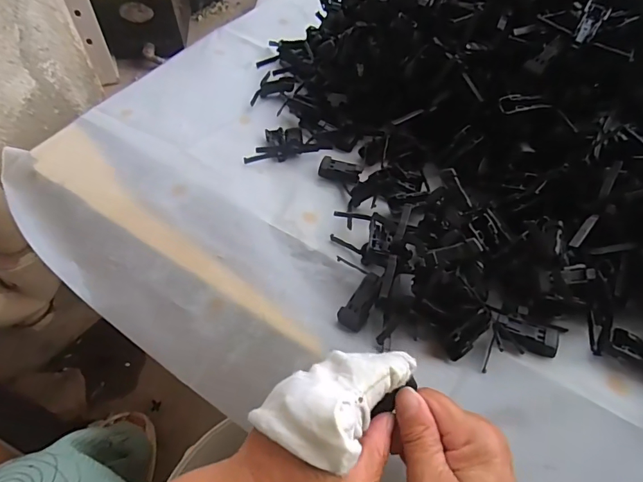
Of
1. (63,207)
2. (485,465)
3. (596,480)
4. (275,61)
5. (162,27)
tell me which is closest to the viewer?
(485,465)

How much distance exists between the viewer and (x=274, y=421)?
0.232 m

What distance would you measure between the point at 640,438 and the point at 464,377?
118 mm

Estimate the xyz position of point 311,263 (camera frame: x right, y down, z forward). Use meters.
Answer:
(-0.009, 0.021, 0.412)

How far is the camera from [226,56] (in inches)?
24.64

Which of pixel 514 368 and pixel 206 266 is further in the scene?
pixel 206 266

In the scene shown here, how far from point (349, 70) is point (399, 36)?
6.5cm

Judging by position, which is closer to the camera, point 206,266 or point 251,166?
point 206,266

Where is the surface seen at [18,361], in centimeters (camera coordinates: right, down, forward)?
(-52.0, 20.6, 76.9)

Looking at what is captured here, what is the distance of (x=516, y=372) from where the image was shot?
1.110 feet

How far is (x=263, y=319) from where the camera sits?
1.220ft

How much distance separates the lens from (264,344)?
14.34 inches

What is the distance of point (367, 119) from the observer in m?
0.509

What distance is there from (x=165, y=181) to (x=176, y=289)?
12.8cm

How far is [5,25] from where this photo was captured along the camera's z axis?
0.492 metres

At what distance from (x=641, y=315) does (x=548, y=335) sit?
84 mm

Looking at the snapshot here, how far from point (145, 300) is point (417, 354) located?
24.1 cm

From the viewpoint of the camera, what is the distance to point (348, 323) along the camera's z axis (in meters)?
0.364

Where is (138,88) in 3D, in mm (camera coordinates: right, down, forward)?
(-245, -205, 589)

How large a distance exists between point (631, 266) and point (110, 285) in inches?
17.66

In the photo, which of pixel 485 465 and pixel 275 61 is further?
pixel 275 61

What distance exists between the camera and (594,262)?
35.2 centimetres

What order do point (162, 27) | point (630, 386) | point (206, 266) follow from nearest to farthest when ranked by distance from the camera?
point (630, 386) → point (206, 266) → point (162, 27)
